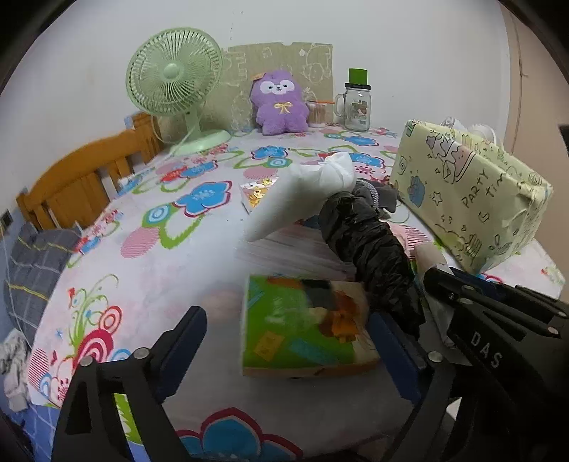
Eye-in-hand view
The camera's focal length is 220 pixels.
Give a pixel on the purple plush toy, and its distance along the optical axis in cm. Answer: (280, 103), 46.1 cm
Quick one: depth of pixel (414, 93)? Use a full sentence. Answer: Pixel (414, 93) sits 54.8 cm from the camera.
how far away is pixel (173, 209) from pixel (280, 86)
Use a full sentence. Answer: Going straight from pixel (280, 86) to pixel (173, 209) covers 44.2 cm.
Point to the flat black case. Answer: I can't spot any flat black case.
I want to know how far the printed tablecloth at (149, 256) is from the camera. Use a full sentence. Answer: The range from the camera to the printed tablecloth at (149, 256) is 19.4 cm.
